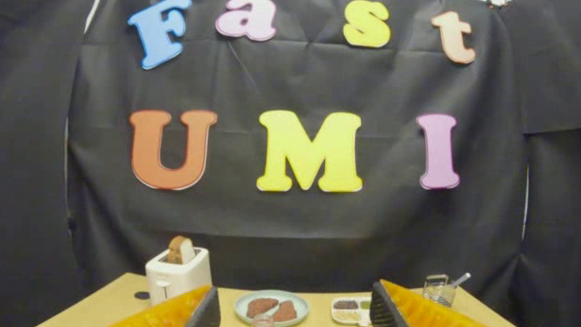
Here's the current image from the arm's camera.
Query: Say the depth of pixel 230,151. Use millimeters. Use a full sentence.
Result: From where the picture was taken, pixel 230,151 is about 1000mm away.
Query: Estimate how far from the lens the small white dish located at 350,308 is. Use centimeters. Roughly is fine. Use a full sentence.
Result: Measured from the camera, the small white dish located at 350,308 is 74cm away.
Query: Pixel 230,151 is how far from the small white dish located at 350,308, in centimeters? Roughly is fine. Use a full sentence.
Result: The distance separating the small white dish located at 350,308 and pixel 230,151 is roughly 66cm.
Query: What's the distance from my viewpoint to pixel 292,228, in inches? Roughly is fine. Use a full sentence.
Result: From where the picture was taken, pixel 292,228 is about 38in away.
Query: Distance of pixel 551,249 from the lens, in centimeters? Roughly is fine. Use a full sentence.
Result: Measured from the camera, pixel 551,249 is 83cm away.
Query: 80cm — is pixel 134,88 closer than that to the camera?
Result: No.
